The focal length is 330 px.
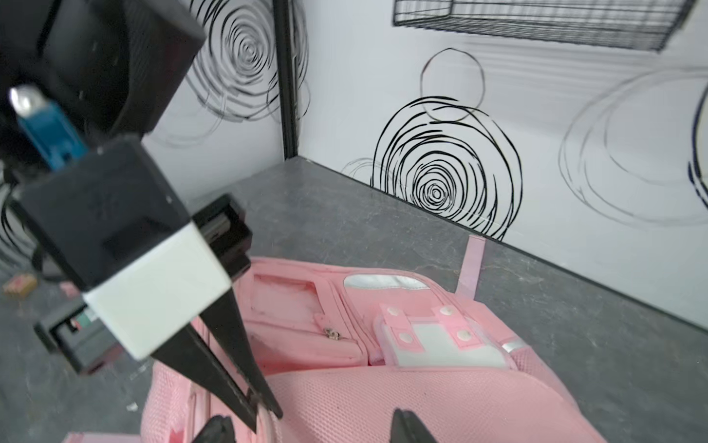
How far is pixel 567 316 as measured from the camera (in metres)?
0.48

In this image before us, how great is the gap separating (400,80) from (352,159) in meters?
0.21

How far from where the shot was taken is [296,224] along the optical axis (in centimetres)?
62.4

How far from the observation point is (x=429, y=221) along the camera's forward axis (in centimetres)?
65.4

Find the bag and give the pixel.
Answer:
(410, 407)

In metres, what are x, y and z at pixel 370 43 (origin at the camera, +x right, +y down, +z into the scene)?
(0.029, -0.340, 0.700)

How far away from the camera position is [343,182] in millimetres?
770

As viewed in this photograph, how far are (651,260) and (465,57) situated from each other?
397 mm

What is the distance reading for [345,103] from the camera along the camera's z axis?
79.6cm

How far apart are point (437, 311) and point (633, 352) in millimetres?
274

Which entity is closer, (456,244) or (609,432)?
(609,432)

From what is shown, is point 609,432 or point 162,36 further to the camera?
point 609,432

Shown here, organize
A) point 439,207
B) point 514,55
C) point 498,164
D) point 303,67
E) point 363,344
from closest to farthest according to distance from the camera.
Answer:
point 363,344
point 514,55
point 498,164
point 439,207
point 303,67

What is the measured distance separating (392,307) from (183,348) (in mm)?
244

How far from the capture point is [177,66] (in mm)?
147

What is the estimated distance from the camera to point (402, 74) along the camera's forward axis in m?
0.68

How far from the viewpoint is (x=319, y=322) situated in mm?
303

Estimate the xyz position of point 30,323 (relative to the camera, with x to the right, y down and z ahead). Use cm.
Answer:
(-45.6, 13.4, 39.6)
